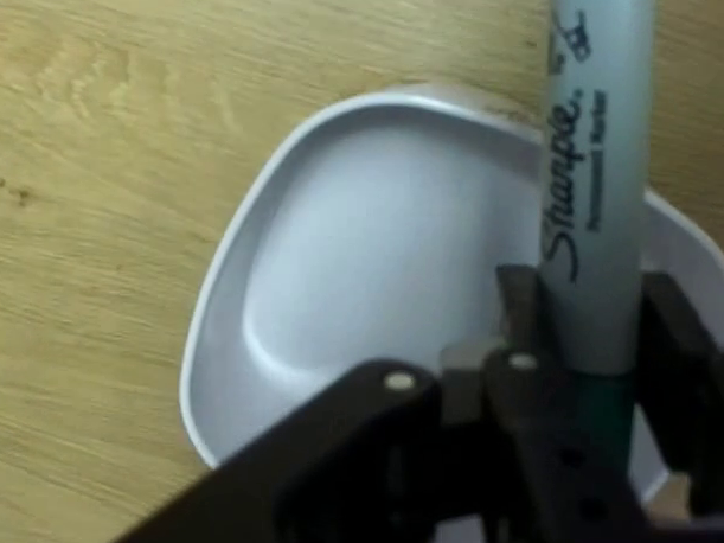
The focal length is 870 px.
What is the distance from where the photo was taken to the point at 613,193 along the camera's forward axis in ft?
0.479

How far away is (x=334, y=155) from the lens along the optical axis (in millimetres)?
338

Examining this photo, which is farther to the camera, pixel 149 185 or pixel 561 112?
pixel 149 185

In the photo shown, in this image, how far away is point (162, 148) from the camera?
1.148ft

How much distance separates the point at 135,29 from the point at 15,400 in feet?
0.611

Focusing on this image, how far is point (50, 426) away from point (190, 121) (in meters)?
0.169

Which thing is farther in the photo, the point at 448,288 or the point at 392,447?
the point at 448,288

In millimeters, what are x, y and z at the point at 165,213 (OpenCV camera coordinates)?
(-80, -24, 362)

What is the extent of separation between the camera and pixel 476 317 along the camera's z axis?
0.364m

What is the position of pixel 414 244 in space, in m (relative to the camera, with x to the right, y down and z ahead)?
(0.022, -0.011, 0.353)

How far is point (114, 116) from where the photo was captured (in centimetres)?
34.6

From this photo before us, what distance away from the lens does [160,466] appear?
0.421 meters

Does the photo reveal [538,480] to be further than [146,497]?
No

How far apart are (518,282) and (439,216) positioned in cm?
19.0

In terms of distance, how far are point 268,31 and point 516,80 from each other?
9.5 centimetres

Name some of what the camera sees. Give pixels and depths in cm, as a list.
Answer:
- pen (602, 115): 14.4 cm
- bowl (379, 221): 35.0 cm

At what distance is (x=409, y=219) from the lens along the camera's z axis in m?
0.349

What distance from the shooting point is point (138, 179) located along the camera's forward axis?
0.357m
